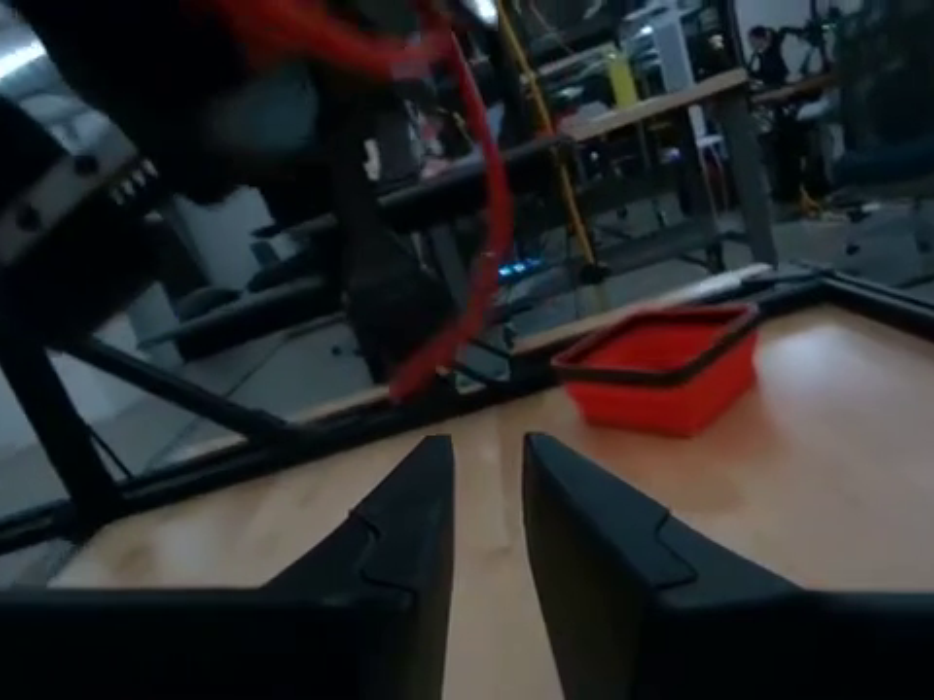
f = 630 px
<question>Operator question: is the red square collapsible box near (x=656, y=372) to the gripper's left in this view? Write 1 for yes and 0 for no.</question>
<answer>0</answer>
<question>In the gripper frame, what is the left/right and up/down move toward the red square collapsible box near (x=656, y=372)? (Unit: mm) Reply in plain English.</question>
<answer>The gripper should go 136 millimetres right and 97 millimetres down.</answer>
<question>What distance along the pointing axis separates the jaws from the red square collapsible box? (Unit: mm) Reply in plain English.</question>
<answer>About 277 millimetres along the axis.</answer>
